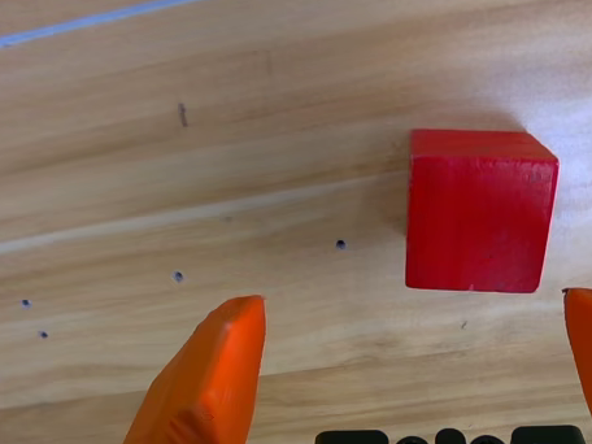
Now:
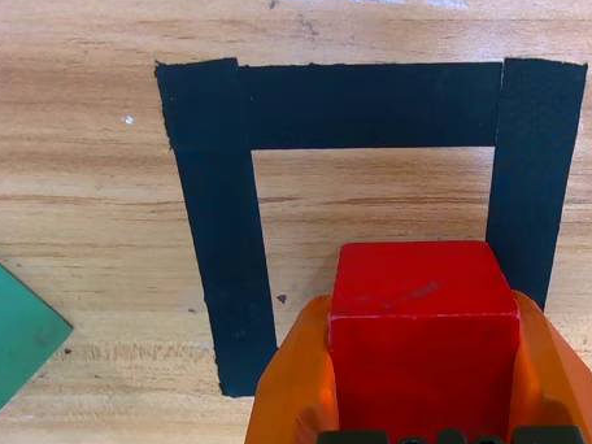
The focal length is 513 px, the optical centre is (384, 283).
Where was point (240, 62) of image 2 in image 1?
out of view
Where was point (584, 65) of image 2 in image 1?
out of view
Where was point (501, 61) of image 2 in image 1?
out of view
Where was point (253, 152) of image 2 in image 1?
out of view
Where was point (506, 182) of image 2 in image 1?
out of view
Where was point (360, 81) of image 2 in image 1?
out of view
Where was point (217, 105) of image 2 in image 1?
out of view
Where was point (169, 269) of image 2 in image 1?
out of view
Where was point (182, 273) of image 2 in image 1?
out of view
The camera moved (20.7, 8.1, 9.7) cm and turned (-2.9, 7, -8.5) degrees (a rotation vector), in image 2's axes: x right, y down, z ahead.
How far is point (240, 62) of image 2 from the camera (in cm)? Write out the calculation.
Same point in image 1: out of view, so can't triangulate
Depth ≈ 12.0 cm
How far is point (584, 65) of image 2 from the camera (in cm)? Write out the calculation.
Same point in image 1: out of view, so can't triangulate
Depth ≈ 12.0 cm
